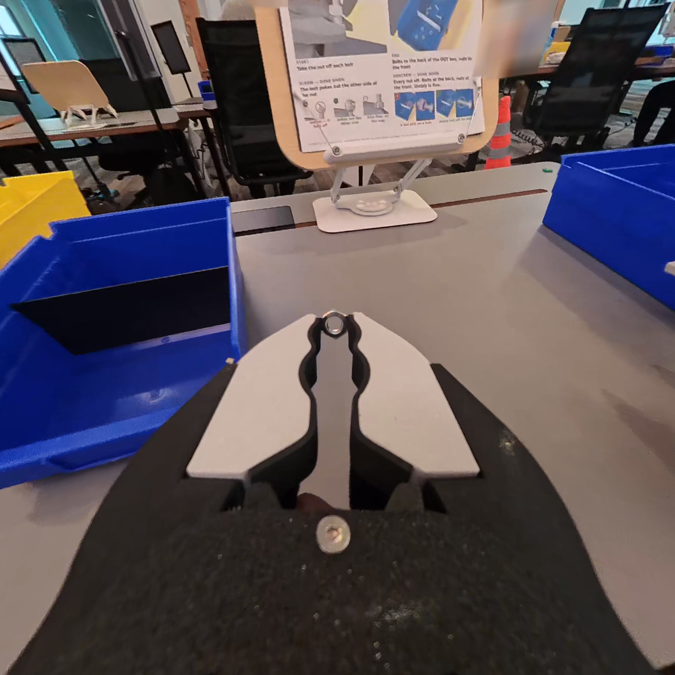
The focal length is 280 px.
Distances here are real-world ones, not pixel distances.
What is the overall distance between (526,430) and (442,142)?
398 millimetres

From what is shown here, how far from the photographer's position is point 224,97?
4.564 feet

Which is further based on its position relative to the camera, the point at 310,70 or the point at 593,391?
the point at 310,70

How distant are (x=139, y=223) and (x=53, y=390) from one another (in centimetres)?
21.8

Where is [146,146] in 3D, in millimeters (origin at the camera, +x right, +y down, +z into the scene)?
(-1292, -1297, 1919)

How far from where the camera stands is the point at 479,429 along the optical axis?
7.2 cm

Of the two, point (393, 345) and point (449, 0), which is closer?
point (393, 345)

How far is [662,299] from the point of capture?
342 millimetres

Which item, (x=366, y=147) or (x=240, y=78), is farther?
(x=240, y=78)

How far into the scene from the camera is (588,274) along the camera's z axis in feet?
1.27

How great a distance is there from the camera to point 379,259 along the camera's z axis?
0.44 metres

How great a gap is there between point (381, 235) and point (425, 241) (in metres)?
0.08

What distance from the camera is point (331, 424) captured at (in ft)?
0.83

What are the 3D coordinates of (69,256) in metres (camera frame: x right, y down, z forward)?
(-0.330, -0.100, 0.348)

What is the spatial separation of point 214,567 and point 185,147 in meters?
2.75

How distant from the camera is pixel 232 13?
1363mm

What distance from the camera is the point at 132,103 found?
2.19m

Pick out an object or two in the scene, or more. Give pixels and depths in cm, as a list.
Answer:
- grey desk (420, 292): 37.9 cm
- blue bin (109, 328): 30.0 cm
- small silver hex nut (333, 324): 14.2 cm
